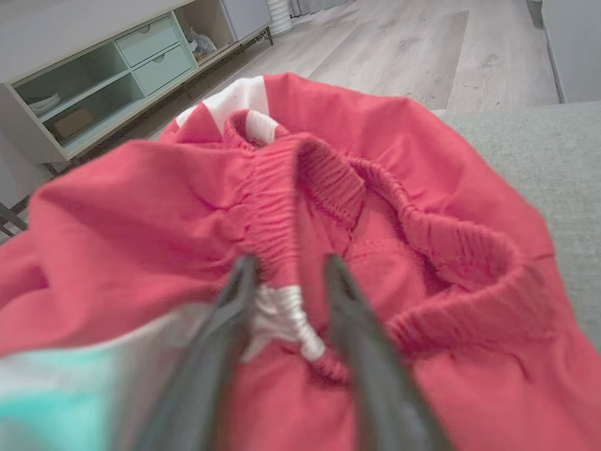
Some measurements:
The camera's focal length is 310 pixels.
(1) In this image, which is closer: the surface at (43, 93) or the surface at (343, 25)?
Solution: The surface at (43, 93)
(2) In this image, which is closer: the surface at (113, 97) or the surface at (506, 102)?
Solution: The surface at (506, 102)
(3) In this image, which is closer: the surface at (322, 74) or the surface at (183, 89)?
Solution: The surface at (322, 74)
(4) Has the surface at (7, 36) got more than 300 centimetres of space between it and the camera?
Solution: No
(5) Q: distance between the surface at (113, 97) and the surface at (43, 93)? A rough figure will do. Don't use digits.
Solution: Thirty-four centimetres
